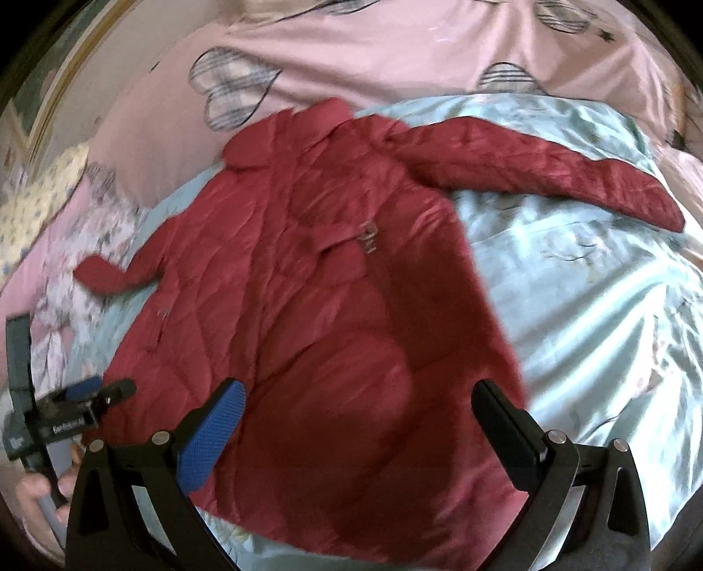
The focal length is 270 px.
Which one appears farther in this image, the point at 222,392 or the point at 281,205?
the point at 281,205

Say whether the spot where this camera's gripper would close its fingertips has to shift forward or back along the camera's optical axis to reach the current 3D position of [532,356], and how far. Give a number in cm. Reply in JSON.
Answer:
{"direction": "forward", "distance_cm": 7.0}

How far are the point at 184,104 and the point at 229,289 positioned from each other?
429 millimetres

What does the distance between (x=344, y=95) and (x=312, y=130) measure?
0.325ft

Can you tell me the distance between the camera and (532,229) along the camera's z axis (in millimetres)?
262

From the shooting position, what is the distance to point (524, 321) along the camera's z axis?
0.725 ft

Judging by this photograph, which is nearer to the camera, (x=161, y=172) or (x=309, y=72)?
(x=309, y=72)

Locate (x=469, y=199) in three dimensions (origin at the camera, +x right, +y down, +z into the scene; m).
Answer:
(0.148, -0.132, 0.314)

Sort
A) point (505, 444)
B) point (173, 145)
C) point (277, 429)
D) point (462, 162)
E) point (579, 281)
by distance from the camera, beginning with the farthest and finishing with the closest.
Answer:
point (173, 145) → point (462, 162) → point (579, 281) → point (277, 429) → point (505, 444)

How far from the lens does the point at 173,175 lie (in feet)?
1.529

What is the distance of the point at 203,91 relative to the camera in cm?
33.6

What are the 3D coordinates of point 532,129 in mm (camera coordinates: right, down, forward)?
(305, -296, 324)

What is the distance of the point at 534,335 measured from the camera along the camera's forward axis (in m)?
0.210

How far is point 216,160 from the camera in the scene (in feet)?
1.522

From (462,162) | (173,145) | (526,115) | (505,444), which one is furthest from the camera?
(173,145)

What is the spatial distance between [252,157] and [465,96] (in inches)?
16.57

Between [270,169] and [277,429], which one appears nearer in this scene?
[277,429]

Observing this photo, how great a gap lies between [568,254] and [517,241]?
6.3 cm

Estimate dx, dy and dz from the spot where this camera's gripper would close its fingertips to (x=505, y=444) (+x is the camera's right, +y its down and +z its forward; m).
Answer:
(0.049, 0.012, -0.057)

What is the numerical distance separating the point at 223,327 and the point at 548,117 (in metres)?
0.601

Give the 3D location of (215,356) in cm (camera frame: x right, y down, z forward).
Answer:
(-13.5, 5.4, 23.1)

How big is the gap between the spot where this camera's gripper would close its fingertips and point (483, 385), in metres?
0.061

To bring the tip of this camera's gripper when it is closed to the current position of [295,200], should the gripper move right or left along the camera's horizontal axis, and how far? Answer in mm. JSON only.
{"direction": "left", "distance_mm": 81}

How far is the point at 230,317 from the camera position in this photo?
25.1 centimetres

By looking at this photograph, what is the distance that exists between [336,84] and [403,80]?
122mm

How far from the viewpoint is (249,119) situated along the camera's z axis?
1.336 ft

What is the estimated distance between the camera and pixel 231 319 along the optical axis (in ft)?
0.815
